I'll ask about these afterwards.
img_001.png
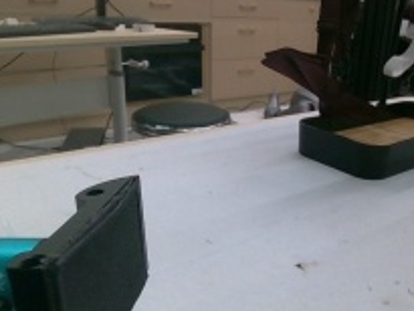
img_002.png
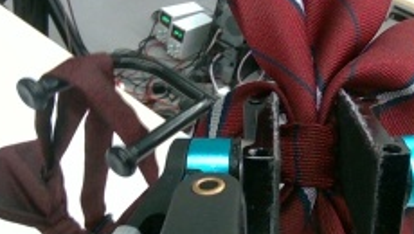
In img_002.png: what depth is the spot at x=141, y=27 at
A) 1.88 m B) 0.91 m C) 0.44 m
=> A
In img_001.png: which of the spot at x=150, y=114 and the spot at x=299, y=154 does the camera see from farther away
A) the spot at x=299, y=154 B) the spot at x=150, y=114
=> B
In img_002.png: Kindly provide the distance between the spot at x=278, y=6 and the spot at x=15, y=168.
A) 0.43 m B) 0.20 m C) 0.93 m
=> B
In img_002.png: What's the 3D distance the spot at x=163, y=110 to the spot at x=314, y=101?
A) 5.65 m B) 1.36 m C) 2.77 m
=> B
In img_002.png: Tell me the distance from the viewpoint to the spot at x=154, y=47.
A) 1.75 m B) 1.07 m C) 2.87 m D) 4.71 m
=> A
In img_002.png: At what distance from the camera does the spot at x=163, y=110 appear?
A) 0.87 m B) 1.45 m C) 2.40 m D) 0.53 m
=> B
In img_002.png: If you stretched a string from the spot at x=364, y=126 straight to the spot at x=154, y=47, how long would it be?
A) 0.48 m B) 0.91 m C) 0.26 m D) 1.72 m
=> D
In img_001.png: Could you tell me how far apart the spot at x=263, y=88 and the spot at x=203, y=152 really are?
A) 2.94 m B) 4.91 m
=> A
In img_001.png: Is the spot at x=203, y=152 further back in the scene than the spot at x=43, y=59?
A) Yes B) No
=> B
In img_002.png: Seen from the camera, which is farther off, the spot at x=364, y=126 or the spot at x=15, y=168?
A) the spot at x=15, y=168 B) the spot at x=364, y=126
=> A
